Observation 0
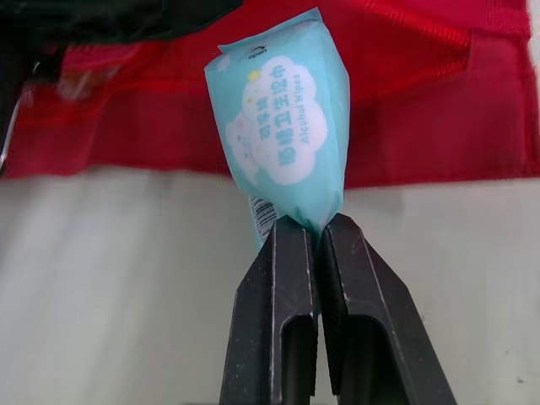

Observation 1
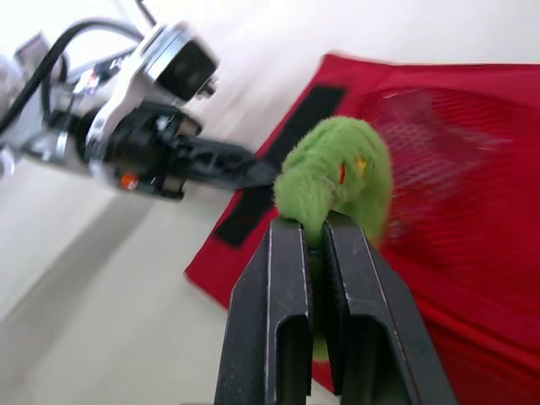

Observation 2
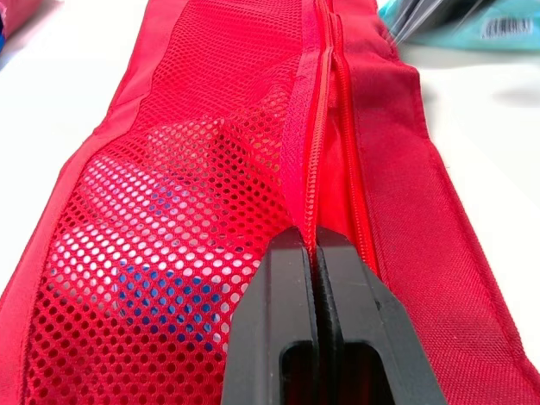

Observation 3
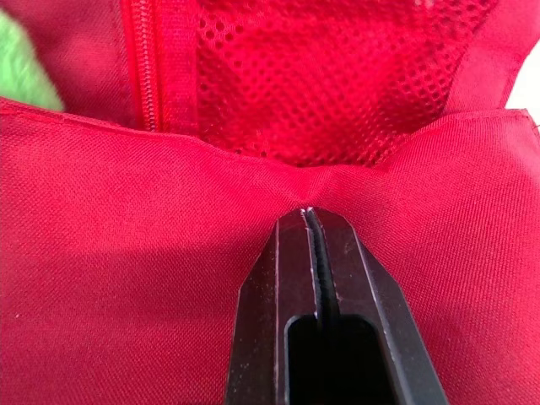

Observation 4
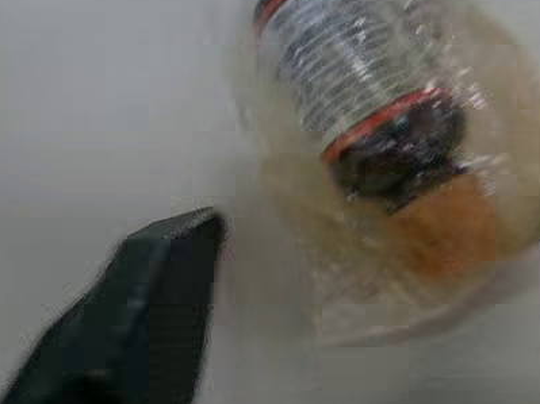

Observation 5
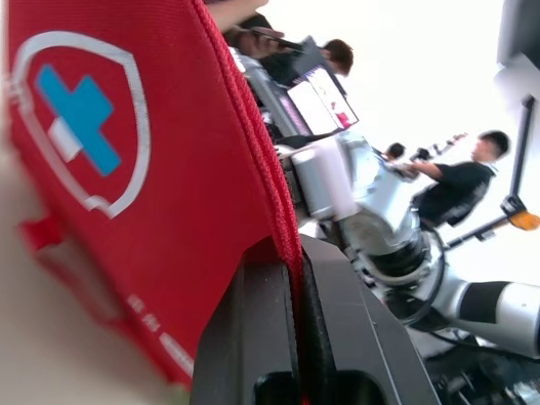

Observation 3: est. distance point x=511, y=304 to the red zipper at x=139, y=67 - 116 mm
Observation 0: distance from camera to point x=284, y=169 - 84 mm
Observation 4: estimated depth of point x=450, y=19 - 106 mm
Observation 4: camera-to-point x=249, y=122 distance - 114 mm
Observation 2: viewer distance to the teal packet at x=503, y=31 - 170 mm
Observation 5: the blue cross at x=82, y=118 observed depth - 145 mm
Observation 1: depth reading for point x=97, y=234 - 291 mm
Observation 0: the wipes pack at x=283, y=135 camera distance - 87 mm
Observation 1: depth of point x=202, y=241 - 222 mm
